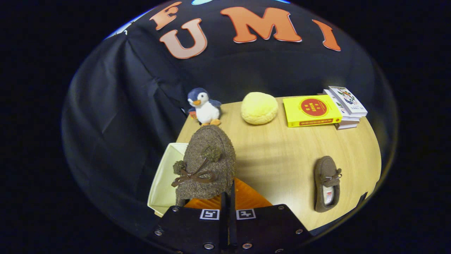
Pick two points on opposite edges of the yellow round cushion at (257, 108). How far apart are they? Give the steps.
True span ≈ 16.0 cm
Opposite edges: (240, 108), (278, 108)
Span in the image = 278 - 240 = 38 px
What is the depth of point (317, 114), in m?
0.375
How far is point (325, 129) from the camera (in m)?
0.364
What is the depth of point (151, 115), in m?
0.725
